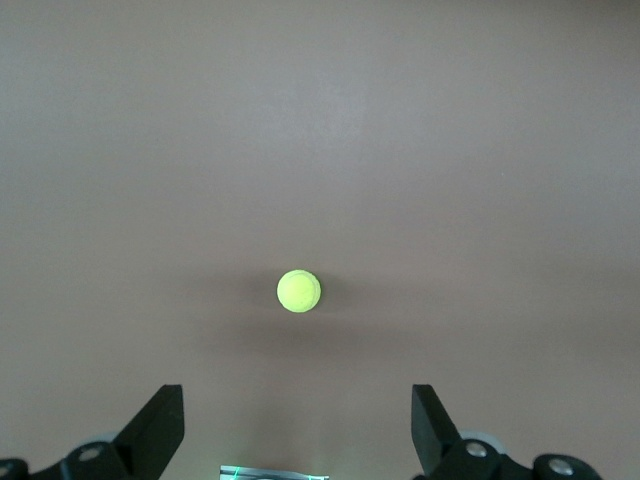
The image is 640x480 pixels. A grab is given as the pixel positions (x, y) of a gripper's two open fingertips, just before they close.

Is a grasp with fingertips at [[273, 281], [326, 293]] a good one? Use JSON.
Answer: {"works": true}

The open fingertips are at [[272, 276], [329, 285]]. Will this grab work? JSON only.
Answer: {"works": true}

